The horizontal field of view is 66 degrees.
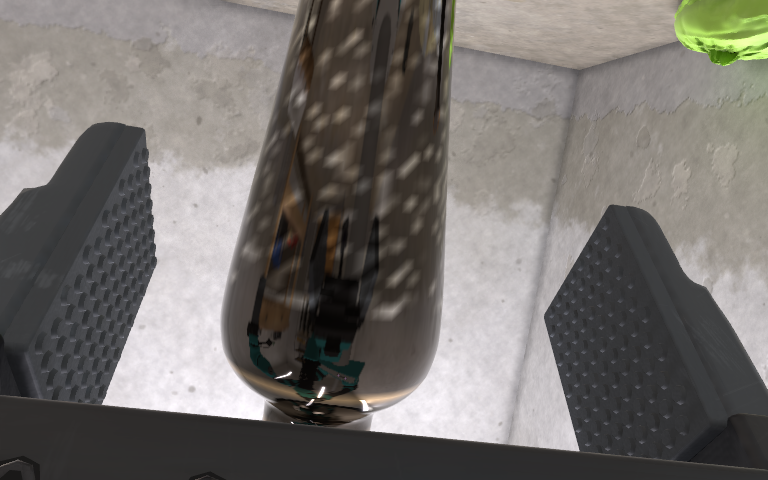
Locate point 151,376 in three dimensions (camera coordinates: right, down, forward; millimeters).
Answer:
(-787, 462, 2005)

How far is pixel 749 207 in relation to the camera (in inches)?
47.09

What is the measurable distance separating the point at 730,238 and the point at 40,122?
192.7cm

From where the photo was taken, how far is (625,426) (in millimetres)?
109

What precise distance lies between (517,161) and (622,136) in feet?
1.378

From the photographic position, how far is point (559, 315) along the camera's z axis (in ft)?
0.460

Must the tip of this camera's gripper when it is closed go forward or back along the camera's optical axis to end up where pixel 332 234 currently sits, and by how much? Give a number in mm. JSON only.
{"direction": "forward", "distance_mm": 70}

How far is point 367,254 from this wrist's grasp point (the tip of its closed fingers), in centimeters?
7.2

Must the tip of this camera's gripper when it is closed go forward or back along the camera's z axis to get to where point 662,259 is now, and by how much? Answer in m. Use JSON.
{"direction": "back", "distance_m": 0.018}

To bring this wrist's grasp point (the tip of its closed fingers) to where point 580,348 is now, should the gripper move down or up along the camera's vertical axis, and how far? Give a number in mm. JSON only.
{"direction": "down", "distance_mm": 25}

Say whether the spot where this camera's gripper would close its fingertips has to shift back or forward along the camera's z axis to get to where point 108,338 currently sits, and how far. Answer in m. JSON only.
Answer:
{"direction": "back", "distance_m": 0.024}

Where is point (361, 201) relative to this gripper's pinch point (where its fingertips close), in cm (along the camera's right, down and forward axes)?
(-0.5, -1.2, 7.1)

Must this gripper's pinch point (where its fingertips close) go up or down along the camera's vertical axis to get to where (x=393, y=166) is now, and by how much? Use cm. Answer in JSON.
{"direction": "up", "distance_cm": 2.4}

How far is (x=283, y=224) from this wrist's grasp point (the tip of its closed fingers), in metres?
0.082

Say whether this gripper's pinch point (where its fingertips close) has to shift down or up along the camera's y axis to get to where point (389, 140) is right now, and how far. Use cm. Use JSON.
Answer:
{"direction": "up", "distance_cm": 3.3}

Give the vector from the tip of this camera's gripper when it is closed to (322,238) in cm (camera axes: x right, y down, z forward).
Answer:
(-1.9, 0.1, 7.1)

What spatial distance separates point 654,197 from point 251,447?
1624 millimetres

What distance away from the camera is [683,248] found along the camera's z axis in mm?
1379

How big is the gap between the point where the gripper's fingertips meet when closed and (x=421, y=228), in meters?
0.084

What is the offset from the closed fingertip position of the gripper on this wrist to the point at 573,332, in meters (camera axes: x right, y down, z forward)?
(0.045, 0.022, 0.000)
